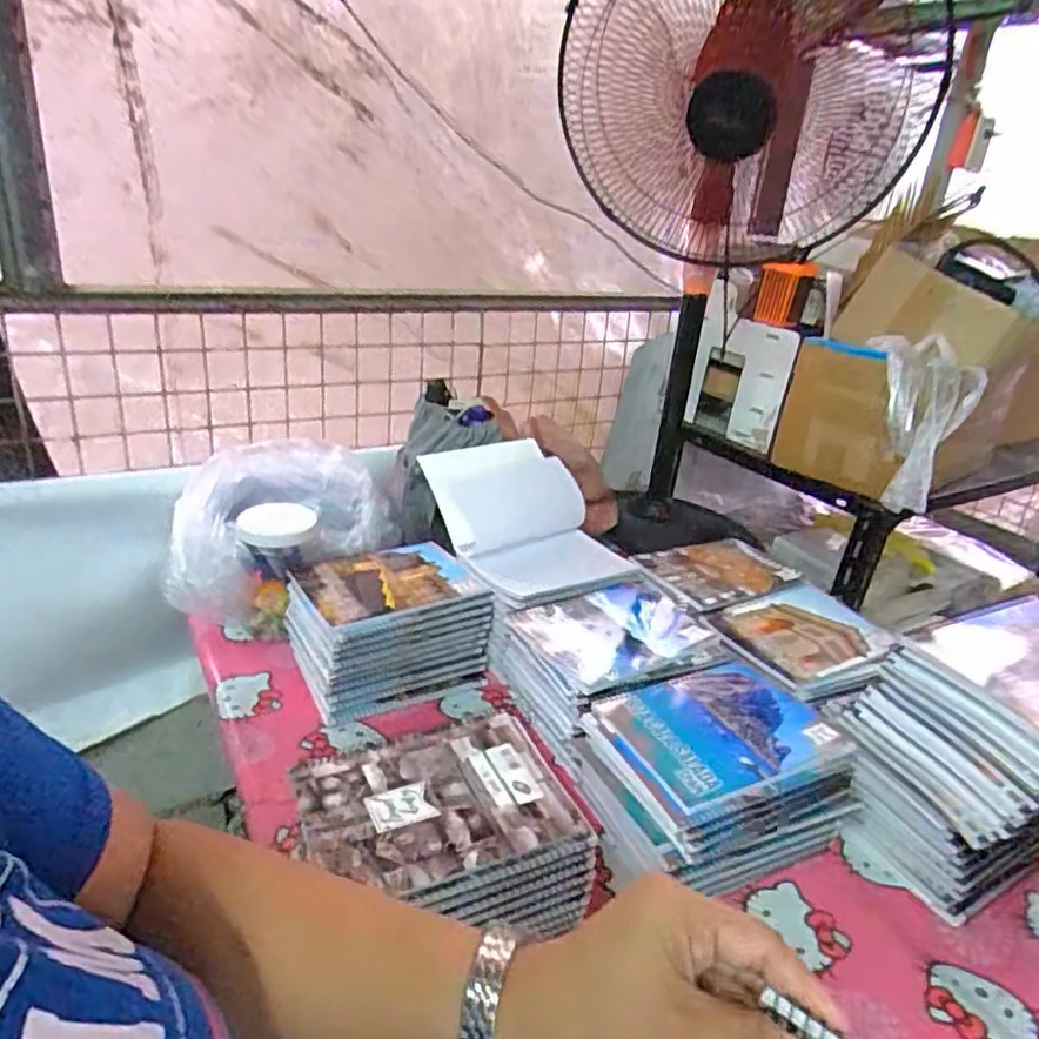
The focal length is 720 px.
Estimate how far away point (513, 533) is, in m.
0.973
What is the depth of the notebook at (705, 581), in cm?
99.4
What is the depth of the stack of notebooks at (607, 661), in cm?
85.8
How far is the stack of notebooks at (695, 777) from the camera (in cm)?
70.9
